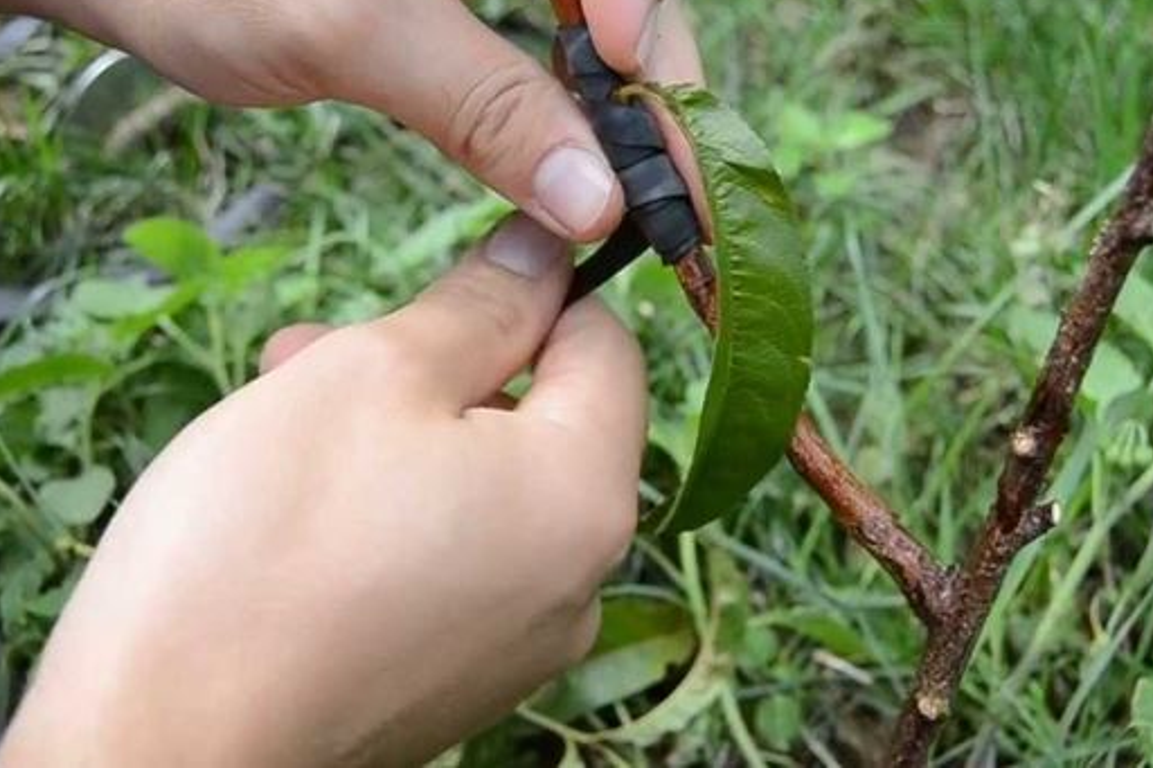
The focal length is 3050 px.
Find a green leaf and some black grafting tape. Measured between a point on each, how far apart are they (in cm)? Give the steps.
Green leaf: pixel (746, 314), depth ≈ 55.7 cm
Black grafting tape: pixel (631, 149), depth ≈ 60.5 cm
Gap across the image ≈ 3.8 cm
Depth gap = 60.5 − 55.7 = 4.8 cm
Straight-line distance = √(gap across the image² + depth gap²) = √(3.8² + 4.8²) = 6.1 cm
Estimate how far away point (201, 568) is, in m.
0.542
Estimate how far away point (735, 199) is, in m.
0.558
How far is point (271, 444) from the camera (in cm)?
55.7
